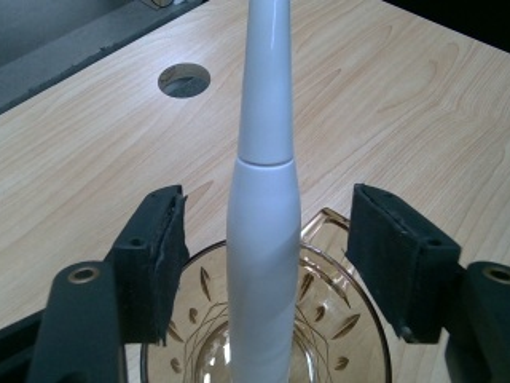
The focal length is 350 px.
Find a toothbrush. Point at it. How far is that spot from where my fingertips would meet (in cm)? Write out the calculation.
Where the fingertips would meet: at (262, 211), depth ≈ 11.2 cm
Toothbrush: at (265, 213), depth ≈ 8.0 cm
Ahead = object depth - fingertip depth = 8.0 - 11.2 = -3.2 cm
Right of the fingertips ≈ -0.2 cm
Down from the fingertips ≈ -0.2 cm
Total distance = sqrt(ahead^2 + right^2 + down^2) = sqrt((-3.2)^2 + (-0.2)^2 + (-0.2)^2) = 3.2 cm
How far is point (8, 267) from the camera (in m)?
0.225
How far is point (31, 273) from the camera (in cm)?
22.3
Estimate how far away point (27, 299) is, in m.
0.214
